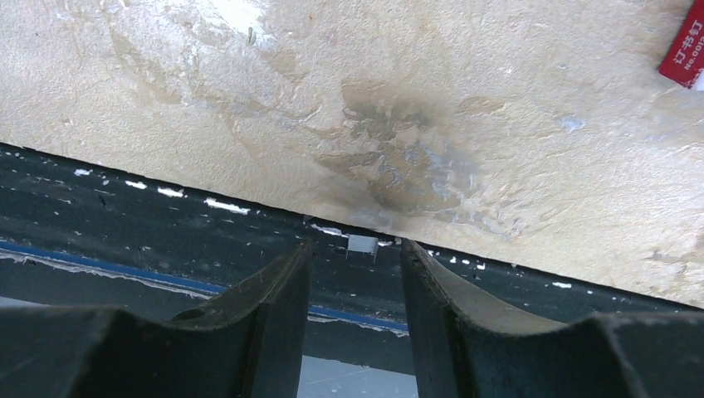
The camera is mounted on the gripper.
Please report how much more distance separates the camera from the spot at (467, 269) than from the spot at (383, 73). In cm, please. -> approximately 5.7 cm
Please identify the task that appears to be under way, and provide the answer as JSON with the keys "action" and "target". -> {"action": "positioning the gripper to grasp or place", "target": "small silver-grey piece resembling a strip of staples"}
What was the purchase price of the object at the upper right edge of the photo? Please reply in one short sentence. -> Its purchase price cannot be determined from the photo.
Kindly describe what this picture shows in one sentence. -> Two black gripper fingers are positioned on either side of a small silver-grey piece on a dark, scuffed strip beside a worn beige surface, with part of a red box visible at the upper right.
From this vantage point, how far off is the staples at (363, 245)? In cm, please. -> approximately 16.1 cm
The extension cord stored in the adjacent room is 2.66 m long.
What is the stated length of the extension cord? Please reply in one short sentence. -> The stated length of the extension cord is 2.66 m.
